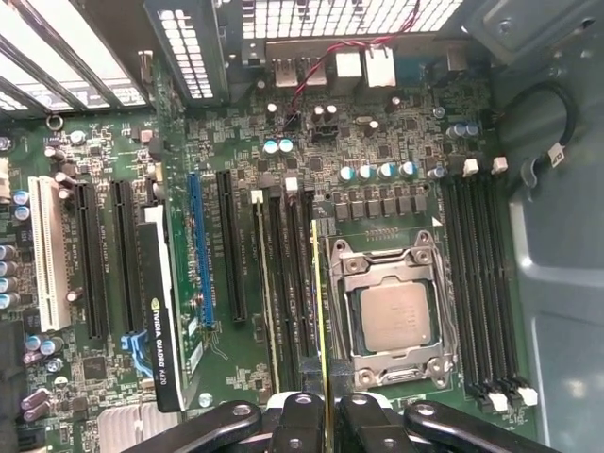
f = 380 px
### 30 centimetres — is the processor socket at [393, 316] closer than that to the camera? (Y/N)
Y

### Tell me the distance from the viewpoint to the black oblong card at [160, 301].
16 centimetres

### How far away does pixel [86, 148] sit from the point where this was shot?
22 centimetres

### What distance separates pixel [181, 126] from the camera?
20 centimetres

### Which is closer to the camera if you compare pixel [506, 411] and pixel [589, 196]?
Pixel [589, 196]

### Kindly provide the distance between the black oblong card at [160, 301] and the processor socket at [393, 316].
14 centimetres

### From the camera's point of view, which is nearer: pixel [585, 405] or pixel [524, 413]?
Pixel [585, 405]

